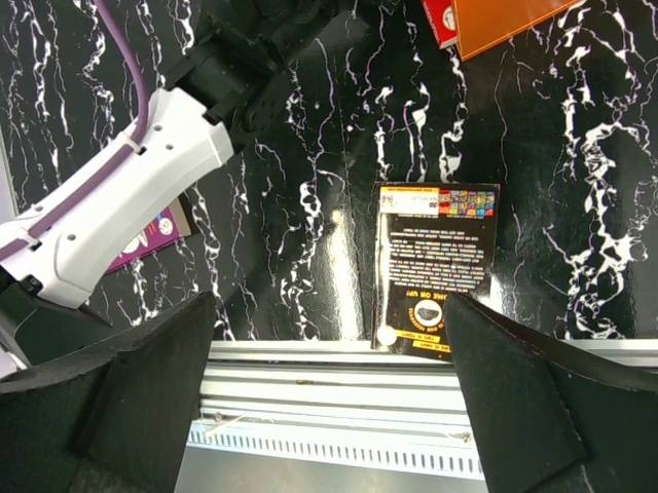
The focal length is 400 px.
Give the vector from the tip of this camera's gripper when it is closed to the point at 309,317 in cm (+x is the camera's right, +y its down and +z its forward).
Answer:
(-2.8, 6.7, 37.1)

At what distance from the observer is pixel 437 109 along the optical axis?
43.1 centimetres

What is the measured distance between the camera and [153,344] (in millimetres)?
100

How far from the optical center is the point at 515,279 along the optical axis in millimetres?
430

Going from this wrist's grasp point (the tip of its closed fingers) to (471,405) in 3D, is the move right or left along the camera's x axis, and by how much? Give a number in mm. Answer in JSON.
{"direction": "right", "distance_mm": 44}

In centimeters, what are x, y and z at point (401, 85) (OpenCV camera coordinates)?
(7.5, -18.1, 44.0)

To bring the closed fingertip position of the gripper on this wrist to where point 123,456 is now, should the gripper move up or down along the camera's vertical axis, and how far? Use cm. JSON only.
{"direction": "down", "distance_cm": 2.5}

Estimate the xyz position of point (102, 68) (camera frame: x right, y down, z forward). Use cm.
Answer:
(-33.2, -26.3, 57.3)

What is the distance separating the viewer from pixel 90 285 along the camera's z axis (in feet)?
0.962

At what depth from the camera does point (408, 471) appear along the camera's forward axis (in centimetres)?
50.3

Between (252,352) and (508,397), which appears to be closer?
(508,397)

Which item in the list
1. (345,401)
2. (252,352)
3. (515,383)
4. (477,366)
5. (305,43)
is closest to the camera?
(515,383)

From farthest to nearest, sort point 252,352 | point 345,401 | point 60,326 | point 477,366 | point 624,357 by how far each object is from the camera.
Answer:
point 252,352
point 345,401
point 624,357
point 60,326
point 477,366

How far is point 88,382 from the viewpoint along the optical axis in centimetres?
7.4

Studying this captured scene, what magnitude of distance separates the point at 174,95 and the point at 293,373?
37.3 cm

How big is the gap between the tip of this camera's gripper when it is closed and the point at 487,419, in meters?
0.065

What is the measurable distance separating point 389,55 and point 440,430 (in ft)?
1.439

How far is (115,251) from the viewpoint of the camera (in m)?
0.302

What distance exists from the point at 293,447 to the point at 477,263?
359mm

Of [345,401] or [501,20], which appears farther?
[345,401]

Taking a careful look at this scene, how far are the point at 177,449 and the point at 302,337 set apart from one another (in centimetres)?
41.7

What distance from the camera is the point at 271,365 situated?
55.2 cm

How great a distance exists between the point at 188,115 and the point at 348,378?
36.2cm

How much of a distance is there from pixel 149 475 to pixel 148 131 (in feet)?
0.878

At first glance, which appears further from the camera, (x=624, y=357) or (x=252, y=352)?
(x=252, y=352)

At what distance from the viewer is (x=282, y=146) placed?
0.498 meters

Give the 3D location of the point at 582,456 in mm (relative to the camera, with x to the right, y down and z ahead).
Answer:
(43, 35, 68)
